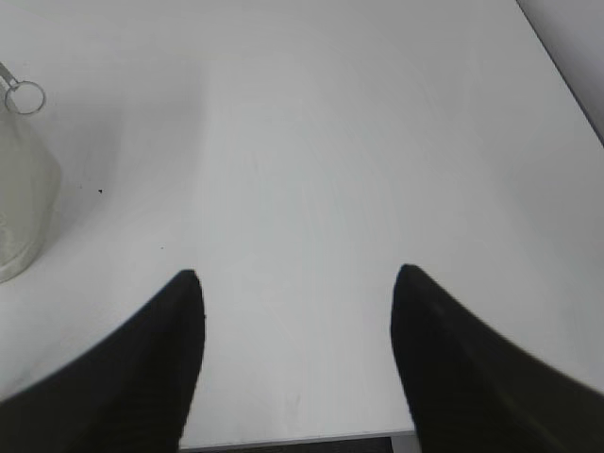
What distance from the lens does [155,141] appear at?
1.484 feet

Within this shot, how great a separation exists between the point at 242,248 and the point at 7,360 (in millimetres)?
186

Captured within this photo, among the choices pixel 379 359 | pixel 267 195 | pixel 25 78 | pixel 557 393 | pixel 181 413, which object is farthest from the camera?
pixel 25 78

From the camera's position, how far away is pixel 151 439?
8.2 cm

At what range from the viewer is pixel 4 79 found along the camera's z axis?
503 millimetres

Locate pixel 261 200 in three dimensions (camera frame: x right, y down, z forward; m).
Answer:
(-0.037, -0.008, 0.407)

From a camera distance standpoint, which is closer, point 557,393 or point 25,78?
point 557,393

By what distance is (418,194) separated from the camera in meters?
0.402

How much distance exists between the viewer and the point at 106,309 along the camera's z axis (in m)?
0.356

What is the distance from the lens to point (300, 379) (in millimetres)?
320

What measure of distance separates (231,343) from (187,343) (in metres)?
0.245

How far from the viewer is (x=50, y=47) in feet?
1.781

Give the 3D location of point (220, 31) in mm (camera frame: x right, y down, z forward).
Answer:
(-98, -208, 545)

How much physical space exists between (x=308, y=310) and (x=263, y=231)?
8.0cm

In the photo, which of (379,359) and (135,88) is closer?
(379,359)

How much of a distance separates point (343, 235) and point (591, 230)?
0.198m

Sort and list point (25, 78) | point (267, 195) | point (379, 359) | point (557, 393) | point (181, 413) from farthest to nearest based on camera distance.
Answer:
point (25, 78) > point (267, 195) > point (379, 359) > point (181, 413) > point (557, 393)

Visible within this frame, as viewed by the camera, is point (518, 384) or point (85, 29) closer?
point (518, 384)

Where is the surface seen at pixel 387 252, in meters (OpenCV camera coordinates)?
(0.067, 0.035, 0.372)

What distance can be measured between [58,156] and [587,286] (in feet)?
1.544

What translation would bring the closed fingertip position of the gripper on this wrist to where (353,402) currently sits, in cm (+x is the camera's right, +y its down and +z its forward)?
(3.4, 10.4, 19.0)

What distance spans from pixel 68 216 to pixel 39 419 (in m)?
0.386

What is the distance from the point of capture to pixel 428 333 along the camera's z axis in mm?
93

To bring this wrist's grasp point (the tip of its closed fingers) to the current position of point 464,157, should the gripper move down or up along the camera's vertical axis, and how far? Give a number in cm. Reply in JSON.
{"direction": "up", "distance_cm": 7.3}

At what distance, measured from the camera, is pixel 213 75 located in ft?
1.646

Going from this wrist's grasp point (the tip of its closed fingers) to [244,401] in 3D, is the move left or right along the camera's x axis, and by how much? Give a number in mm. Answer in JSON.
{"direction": "left", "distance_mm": 39}

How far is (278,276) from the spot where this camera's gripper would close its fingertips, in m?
0.246
